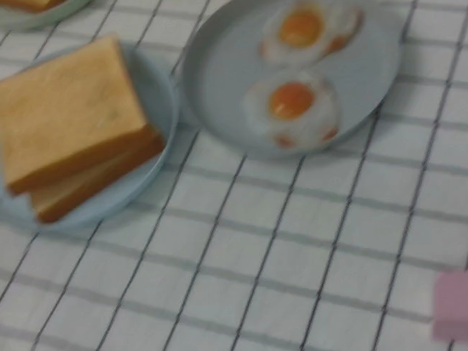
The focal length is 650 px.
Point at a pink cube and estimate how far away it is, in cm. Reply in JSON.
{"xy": [464, 288], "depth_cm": 41.1}
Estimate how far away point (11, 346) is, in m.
0.484
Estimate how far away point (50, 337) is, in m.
0.482
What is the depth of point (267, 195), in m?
0.512
